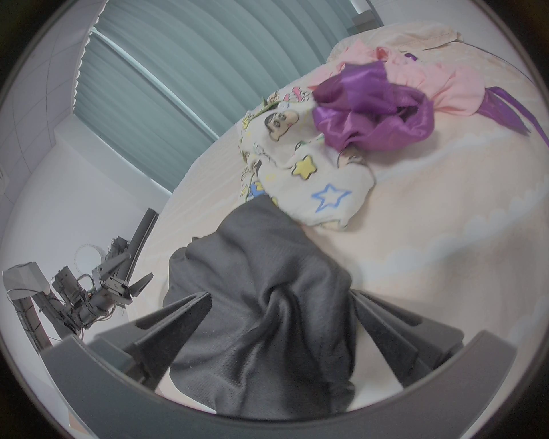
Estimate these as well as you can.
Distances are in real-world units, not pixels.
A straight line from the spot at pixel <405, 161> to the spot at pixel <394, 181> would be three centimetres long.
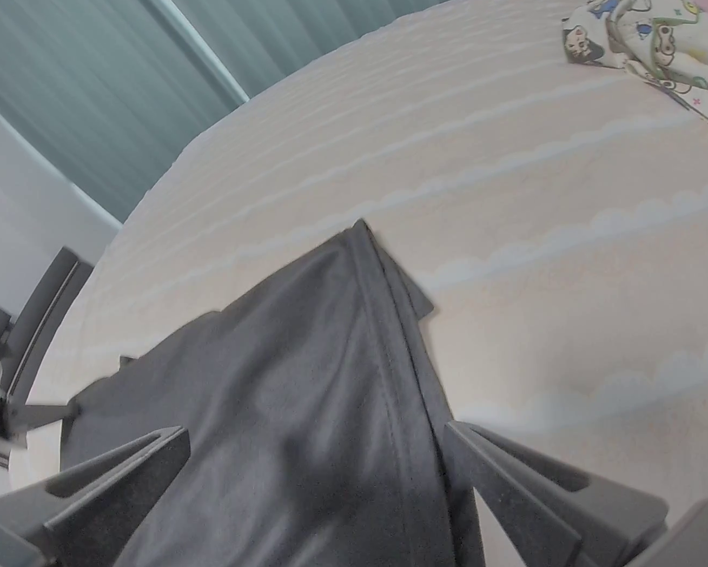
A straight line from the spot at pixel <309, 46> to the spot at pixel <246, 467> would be one hundred fifty-three centimetres long.
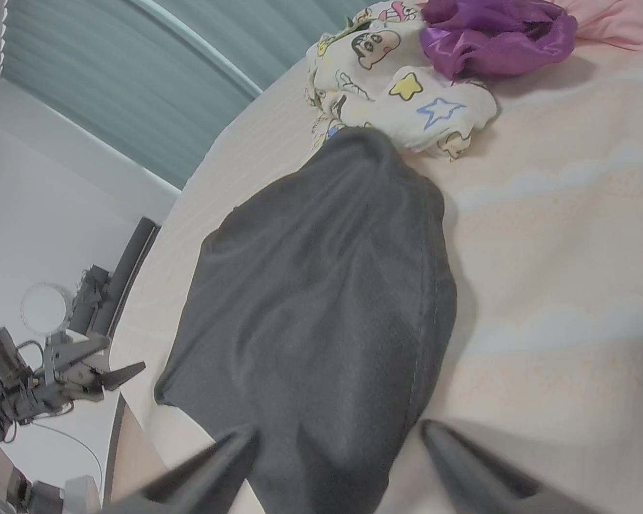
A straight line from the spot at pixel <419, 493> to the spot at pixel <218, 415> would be sixteen centimetres long.
